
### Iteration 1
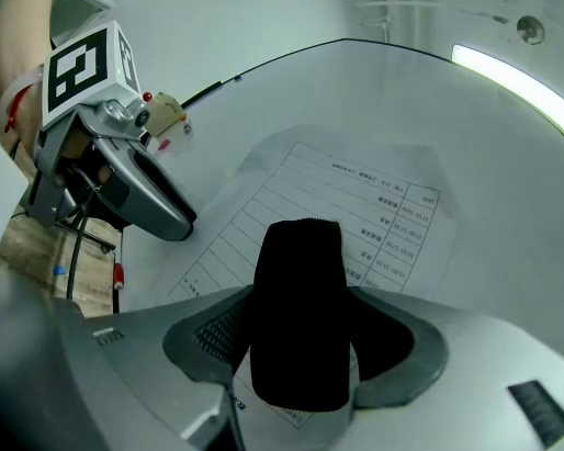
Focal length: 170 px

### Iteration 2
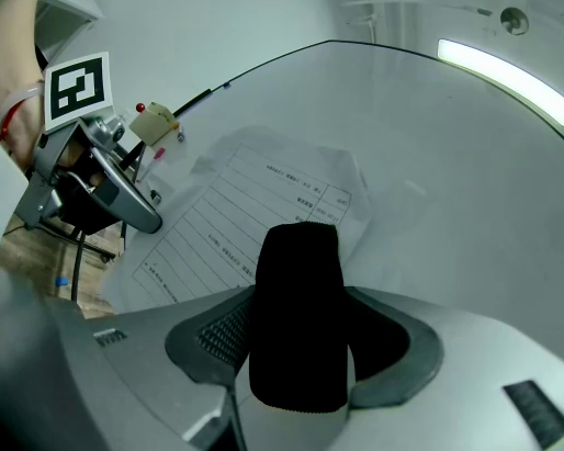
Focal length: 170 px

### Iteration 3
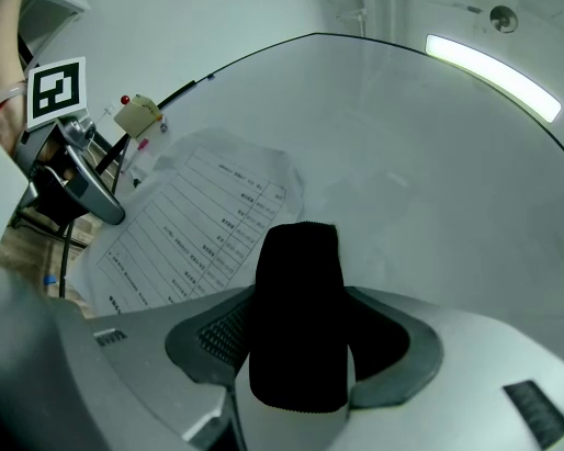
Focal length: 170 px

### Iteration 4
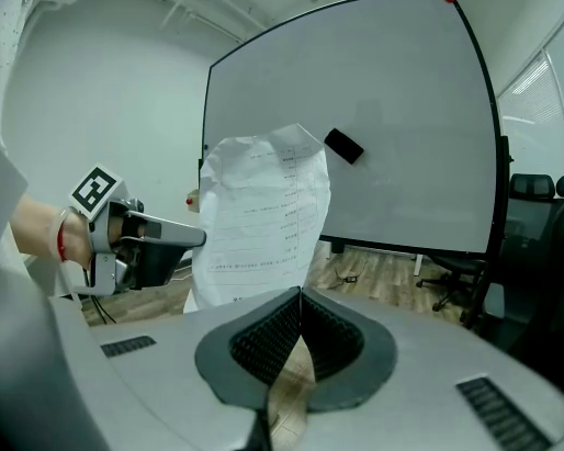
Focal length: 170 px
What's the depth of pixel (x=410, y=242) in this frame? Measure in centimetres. 38.6
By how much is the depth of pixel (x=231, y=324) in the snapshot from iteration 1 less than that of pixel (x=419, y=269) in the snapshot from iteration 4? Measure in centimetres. 169.5
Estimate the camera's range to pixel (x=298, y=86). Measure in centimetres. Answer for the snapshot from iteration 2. 28.7
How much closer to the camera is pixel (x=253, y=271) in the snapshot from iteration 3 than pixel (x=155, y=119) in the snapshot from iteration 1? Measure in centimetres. 26.3
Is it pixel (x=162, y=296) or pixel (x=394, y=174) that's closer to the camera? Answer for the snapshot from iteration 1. pixel (x=394, y=174)
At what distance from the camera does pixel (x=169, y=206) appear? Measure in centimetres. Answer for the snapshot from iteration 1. 11.9
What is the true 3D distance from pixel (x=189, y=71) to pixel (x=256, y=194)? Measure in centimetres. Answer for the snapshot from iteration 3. 69.1
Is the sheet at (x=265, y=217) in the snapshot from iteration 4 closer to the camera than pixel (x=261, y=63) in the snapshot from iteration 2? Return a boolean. true
